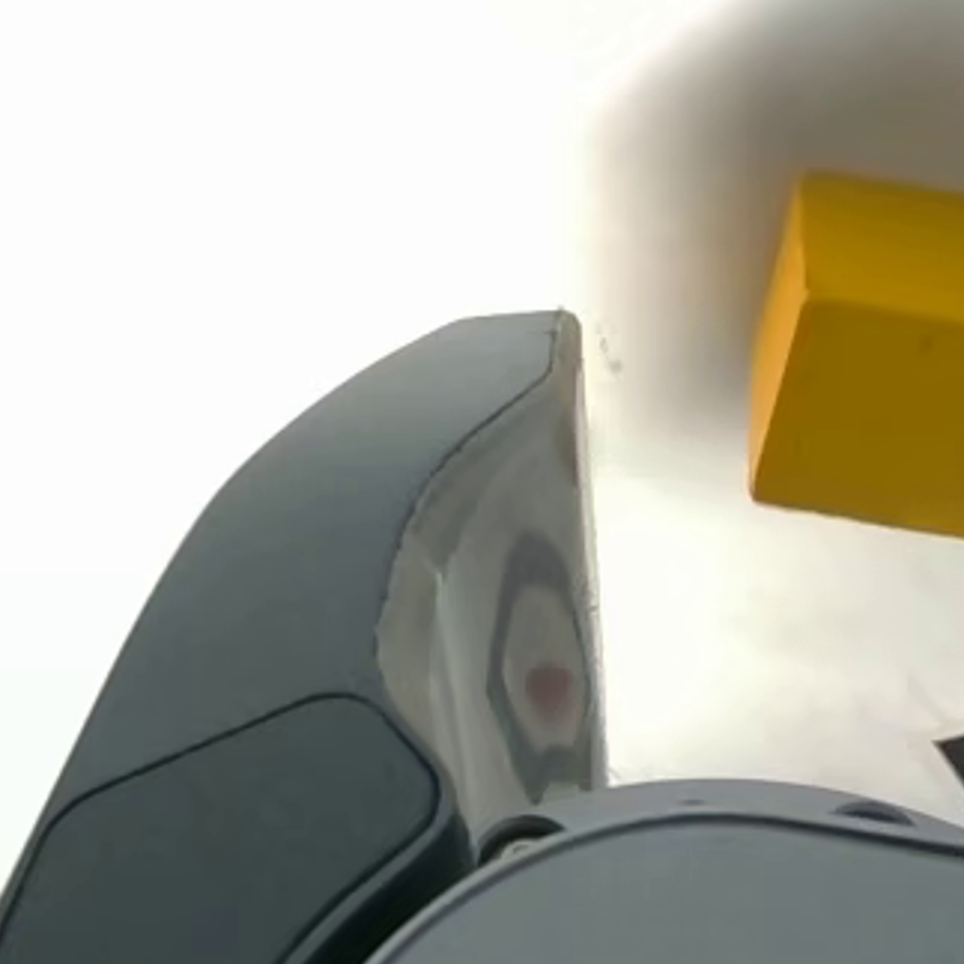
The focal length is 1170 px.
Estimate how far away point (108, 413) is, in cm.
25.1
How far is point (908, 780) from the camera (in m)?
0.29
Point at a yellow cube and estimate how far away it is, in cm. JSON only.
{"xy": [920, 332], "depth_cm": 16.4}
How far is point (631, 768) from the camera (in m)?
0.30
